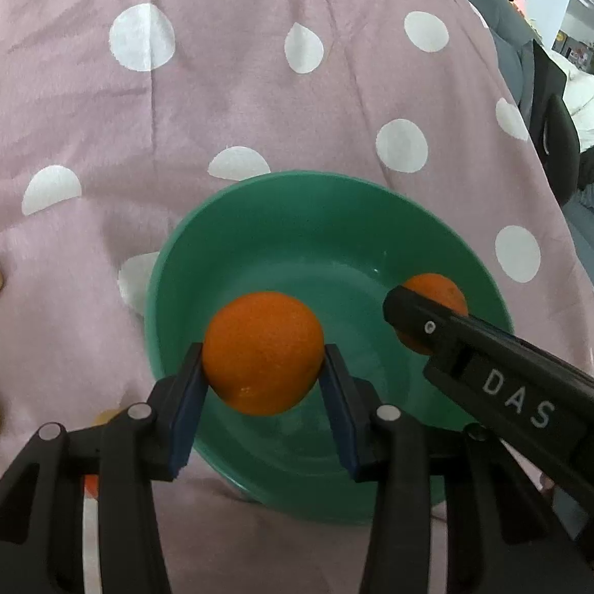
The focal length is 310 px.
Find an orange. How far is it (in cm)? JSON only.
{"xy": [262, 355], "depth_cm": 9.8}
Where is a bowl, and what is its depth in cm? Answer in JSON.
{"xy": [327, 240], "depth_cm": 23.9}
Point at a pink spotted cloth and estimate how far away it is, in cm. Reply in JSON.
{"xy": [43, 120], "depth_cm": 21.6}
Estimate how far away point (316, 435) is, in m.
0.169
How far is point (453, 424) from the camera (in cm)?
15.4
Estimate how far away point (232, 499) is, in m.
0.119
